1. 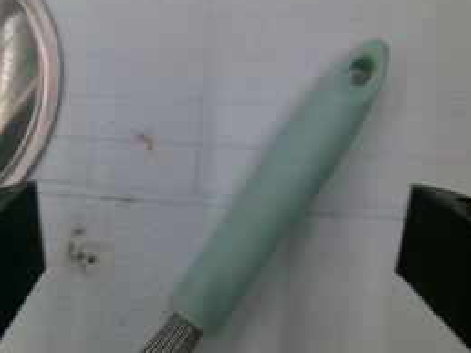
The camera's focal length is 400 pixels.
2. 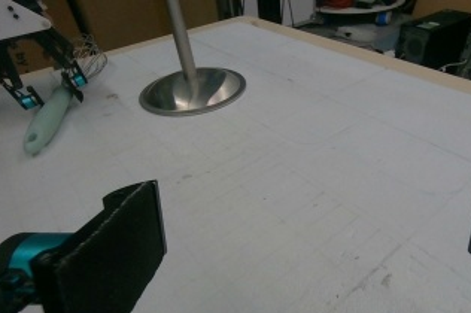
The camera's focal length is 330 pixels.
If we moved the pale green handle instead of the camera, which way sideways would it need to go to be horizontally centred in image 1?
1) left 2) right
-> 1)
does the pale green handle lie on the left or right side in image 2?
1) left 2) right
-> 1)
